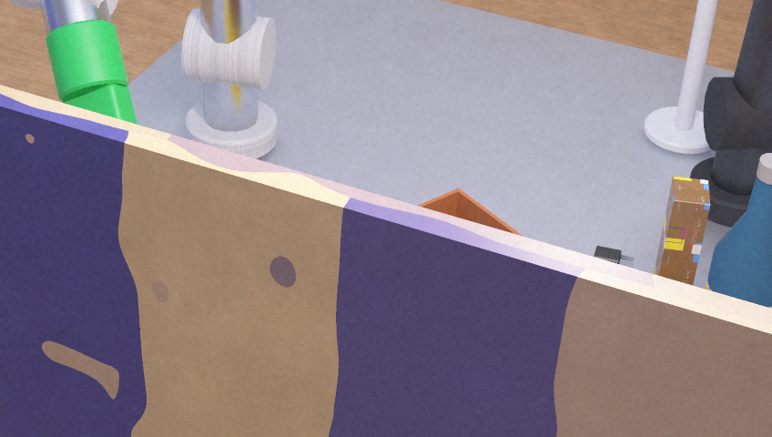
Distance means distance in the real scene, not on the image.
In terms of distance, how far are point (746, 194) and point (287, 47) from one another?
27.85 inches

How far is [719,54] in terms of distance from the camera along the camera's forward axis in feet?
12.60

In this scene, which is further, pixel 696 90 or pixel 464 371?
pixel 696 90

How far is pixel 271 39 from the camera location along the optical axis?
1.84 metres

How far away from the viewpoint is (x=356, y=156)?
6.210 ft

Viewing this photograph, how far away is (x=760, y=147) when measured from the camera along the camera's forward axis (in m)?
1.75

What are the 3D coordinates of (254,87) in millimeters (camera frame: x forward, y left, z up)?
(1820, 165, 164)

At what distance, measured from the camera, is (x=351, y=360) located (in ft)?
2.78

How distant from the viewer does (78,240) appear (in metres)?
0.89

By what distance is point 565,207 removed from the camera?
1821 mm

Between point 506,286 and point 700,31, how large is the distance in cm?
118.2

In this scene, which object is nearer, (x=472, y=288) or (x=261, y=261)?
(x=472, y=288)

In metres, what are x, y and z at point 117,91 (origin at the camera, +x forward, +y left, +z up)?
(1.511, 0.280, 0.133)

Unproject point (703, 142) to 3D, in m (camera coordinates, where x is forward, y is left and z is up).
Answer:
(1.932, -0.424, 0.101)

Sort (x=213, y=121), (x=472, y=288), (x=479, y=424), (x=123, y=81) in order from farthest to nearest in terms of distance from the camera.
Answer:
1. (x=213, y=121)
2. (x=123, y=81)
3. (x=479, y=424)
4. (x=472, y=288)

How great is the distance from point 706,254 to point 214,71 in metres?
0.65

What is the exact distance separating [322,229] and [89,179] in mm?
153

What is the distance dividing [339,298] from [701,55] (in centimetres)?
117.7

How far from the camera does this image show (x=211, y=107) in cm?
185.0

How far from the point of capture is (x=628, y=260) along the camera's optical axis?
1.71m

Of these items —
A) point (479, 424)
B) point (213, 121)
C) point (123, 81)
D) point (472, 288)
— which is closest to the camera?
point (472, 288)

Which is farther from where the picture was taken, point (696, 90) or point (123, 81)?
point (696, 90)

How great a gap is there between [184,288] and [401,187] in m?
0.98
